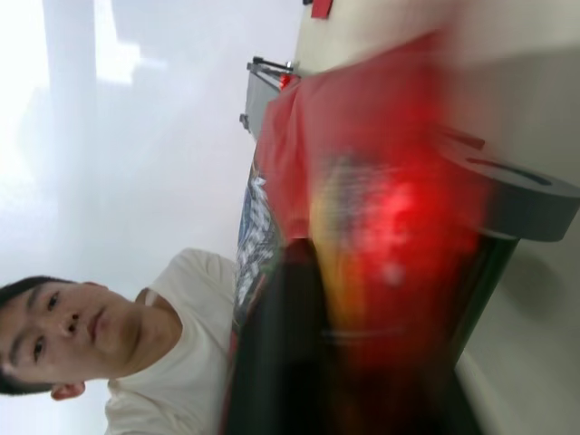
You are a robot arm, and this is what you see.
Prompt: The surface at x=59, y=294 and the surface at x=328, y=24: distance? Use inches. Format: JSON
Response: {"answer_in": 21.4}

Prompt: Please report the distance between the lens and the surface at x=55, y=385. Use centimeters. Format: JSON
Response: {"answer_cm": 51.9}

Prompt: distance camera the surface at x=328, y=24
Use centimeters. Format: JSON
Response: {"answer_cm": 48.3}

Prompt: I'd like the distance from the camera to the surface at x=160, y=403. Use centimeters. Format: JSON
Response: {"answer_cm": 58.8}

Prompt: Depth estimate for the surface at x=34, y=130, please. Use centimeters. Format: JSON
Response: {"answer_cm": 79.8}

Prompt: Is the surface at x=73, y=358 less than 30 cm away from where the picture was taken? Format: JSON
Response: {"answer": false}

